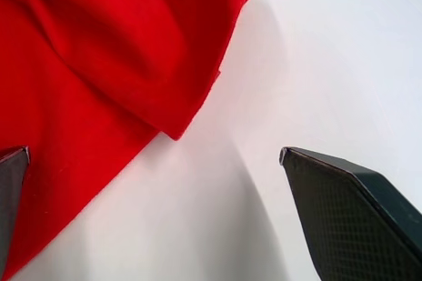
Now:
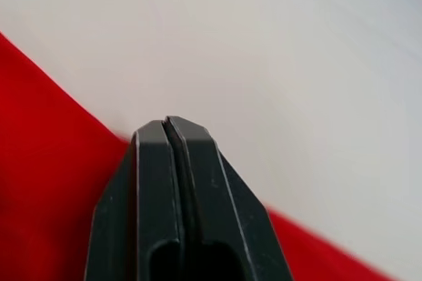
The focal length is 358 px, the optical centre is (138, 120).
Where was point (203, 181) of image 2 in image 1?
on the gripper
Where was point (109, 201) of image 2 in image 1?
on the gripper
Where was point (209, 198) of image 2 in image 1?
on the gripper
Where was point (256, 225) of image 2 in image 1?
on the gripper
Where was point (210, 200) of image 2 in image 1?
on the gripper
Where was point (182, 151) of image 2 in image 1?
on the gripper
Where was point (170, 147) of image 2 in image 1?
on the gripper
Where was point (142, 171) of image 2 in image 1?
on the gripper
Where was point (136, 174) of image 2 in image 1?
on the gripper
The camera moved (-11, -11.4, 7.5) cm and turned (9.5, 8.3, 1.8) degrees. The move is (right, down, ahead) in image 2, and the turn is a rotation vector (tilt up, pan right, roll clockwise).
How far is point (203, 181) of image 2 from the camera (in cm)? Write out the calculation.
In image 1: it moves with the camera, so can't triangulate
Depth ≈ 6.3 cm
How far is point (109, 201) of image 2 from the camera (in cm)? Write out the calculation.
In image 1: it moves with the camera, so can't triangulate
Depth ≈ 6.5 cm
